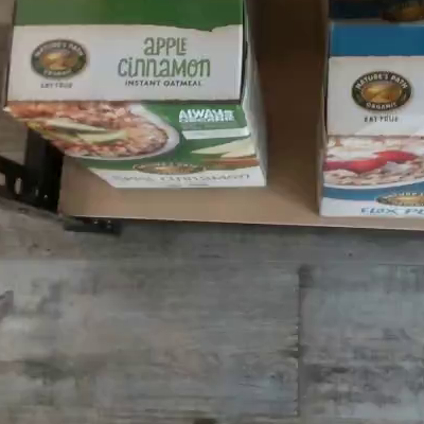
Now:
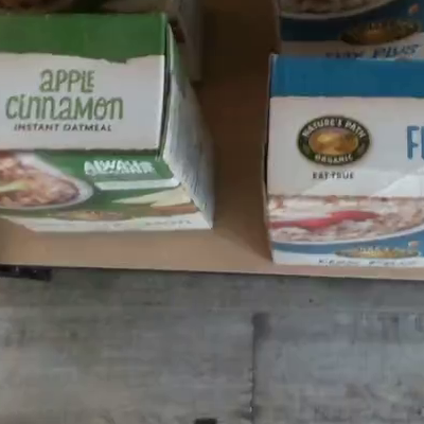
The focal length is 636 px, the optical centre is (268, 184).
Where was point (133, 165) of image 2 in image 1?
[217, 114]
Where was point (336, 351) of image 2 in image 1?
[373, 299]
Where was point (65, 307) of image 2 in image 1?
[133, 260]
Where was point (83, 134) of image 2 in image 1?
[179, 88]
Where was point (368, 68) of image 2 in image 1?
[410, 32]
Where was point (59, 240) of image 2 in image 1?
[133, 196]
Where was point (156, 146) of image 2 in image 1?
[237, 97]
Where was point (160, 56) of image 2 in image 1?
[239, 25]
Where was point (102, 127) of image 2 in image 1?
[194, 83]
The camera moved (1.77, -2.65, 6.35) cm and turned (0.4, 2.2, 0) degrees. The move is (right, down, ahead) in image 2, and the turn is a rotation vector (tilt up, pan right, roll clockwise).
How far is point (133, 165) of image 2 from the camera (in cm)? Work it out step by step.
Match in image 1: (217, 114)
Lens distortion: small
Corrected for the turn = (217, 114) rotated by (-0.4, -2.2, 0) degrees = (192, 118)
Parallax in x = 192 - 133 = 59 px
Pixels from centre = 192 - 268 = -76 px
Depth = (focal length * move right - pixels from centre * move ahead) / parallax = (636 * 1.77 - (-76) * 6.35) / 59 = (1125.72 - (-482.6)) / 59 = 1608.32 / 59 = 27.3 cm
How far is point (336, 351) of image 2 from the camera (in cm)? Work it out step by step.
Match in image 1: (373, 299)
Lens distortion: small
Corrected for the turn = (373, 299) rotated by (-0.4, -2.2, 0) degrees = (348, 303)
Parallax in y = 303 - 351 = -48 px
Pixels from centre = 303 - 184 = 119 px
Depth = (focal length * move down - pixels from centre * move ahead) / parallax = (636 * (-2.65) - 119 * 6.35) / (-48) = (-1685.4 - 755.65) / (-48) = -2441.05 / (-48) = 50.9 cm
